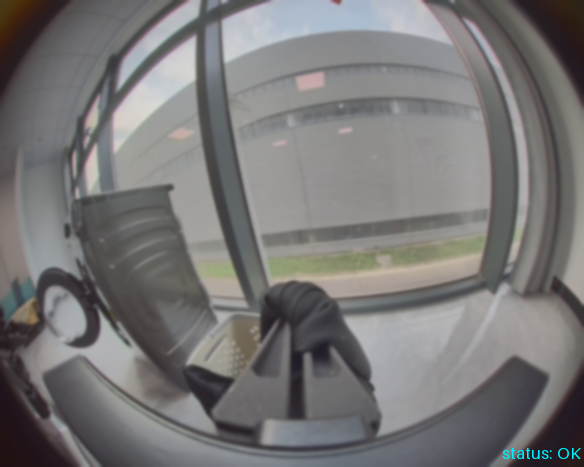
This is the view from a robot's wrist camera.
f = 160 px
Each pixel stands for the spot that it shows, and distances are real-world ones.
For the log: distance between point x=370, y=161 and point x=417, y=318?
Roughly 82.8 centimeters
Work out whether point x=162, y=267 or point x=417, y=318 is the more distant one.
Point x=417, y=318
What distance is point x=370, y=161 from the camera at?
Roughly 62.4 centimeters
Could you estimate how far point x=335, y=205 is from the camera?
Roughly 71.8 centimeters
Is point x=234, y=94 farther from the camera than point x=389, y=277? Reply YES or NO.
NO
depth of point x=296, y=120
Roughly 62.0 centimeters
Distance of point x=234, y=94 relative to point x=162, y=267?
Roughly 85.8 centimeters
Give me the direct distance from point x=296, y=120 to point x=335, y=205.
Roughly 43.4 centimeters
